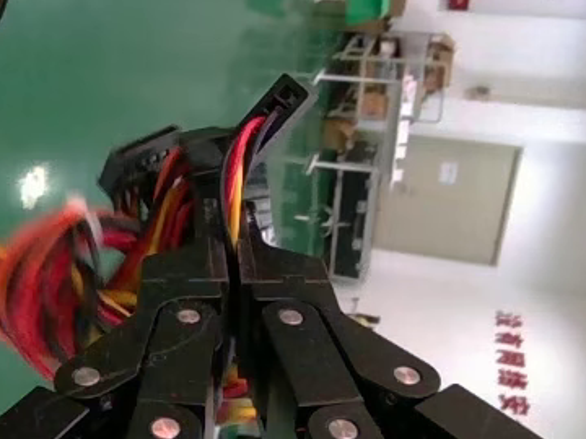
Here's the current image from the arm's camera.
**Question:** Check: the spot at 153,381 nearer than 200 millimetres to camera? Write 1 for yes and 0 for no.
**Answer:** 1

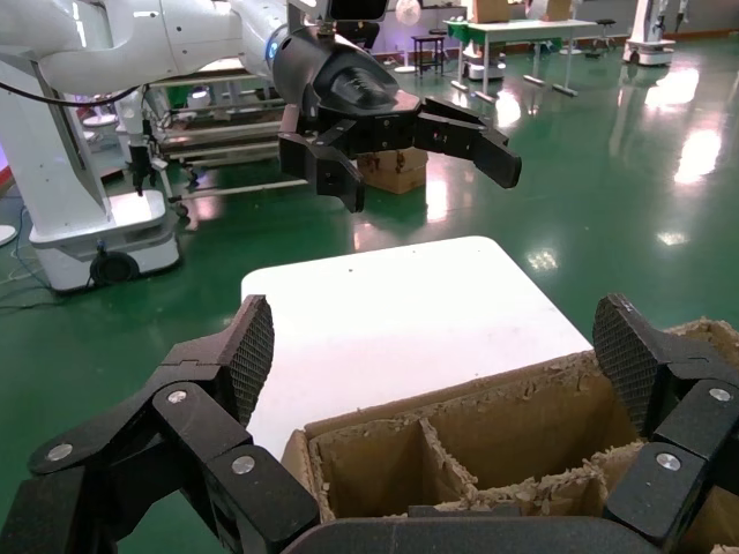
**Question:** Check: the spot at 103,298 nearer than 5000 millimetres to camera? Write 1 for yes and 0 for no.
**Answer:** 1

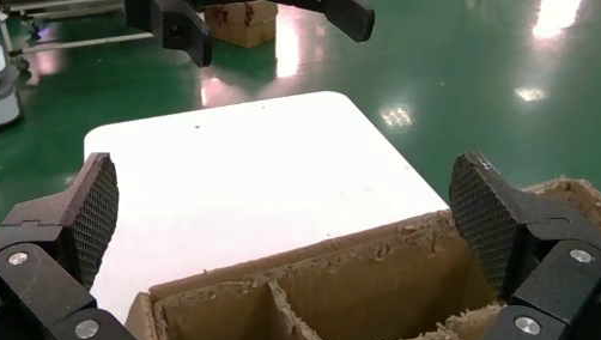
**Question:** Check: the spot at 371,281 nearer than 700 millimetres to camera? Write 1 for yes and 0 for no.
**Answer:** 1

